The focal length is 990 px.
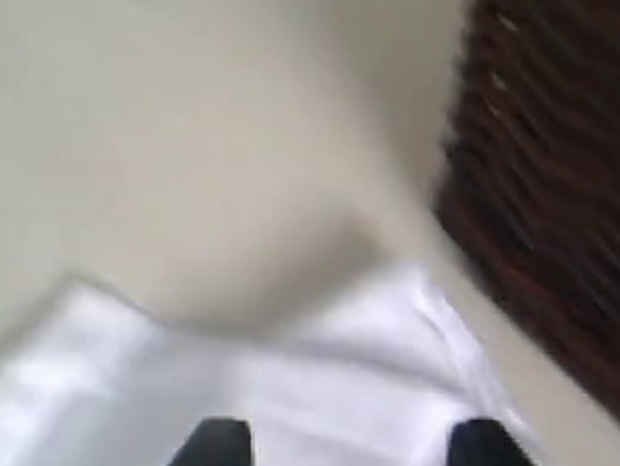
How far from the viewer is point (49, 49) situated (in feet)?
1.565

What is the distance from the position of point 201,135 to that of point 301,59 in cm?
6.3

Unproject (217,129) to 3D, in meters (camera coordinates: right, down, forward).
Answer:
(-0.041, -0.046, 0.440)

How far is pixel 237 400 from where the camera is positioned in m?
0.357

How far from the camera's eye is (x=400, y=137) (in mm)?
432

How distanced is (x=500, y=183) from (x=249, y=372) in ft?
0.373

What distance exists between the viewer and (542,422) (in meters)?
0.350

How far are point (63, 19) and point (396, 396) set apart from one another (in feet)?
0.863

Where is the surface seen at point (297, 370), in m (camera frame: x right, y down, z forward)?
(-0.004, 0.050, 0.361)

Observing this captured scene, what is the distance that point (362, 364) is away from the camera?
36.0 centimetres

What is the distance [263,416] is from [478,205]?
10.8cm

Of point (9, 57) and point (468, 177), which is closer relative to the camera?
point (468, 177)

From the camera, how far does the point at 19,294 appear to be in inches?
15.57

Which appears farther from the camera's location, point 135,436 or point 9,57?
point 9,57

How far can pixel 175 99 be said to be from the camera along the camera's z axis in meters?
0.453

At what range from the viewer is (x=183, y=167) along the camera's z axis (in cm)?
42.8

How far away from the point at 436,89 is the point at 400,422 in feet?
0.560

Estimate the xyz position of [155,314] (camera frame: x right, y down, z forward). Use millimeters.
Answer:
(-60, 31, 386)

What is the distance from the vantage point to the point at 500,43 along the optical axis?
287 millimetres

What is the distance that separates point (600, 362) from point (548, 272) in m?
0.035
